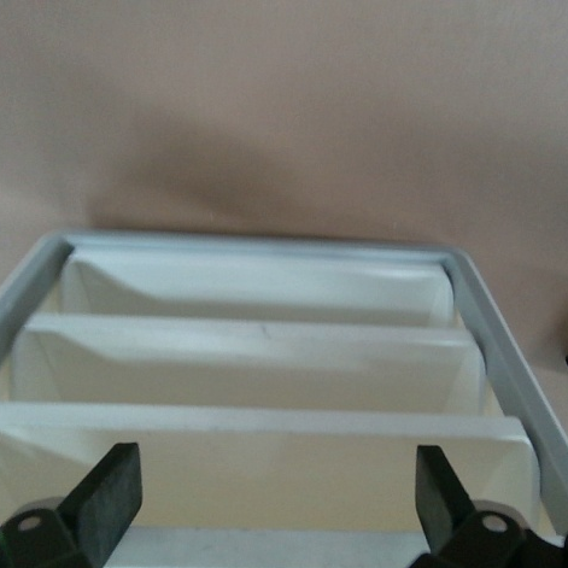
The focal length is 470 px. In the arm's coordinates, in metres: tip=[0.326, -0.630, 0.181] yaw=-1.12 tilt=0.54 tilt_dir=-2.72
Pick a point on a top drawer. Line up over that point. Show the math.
Top drawer: at (269, 549)
Going straight down, the gripper lands at: (297, 221)
Gap right in the picture ≈ -0.004 m
Gap up in the picture ≈ -0.022 m
Picture right, in the arm's axes = (cos(yaw), sin(yaw)) = (cos(-1.12), sin(-1.12)) = (0.436, -0.900)
Picture up, in the arm's axes = (-sin(yaw), cos(yaw)) = (0.900, 0.436)
Move = gap right · picture right + gap up · picture up = -0.004 · (0.436, -0.900) + (-0.022) · (0.900, 0.436) = (-0.022, -0.006) m
Goal = tip + move = (0.326, -0.630) + (-0.022, -0.006) = (0.304, -0.636) m
Length of the move = √((-0.022)² + (-0.006)²) = 0.023 m
Lined up already (within 0.02 m)? 0.023 ≥ 0.02, so no
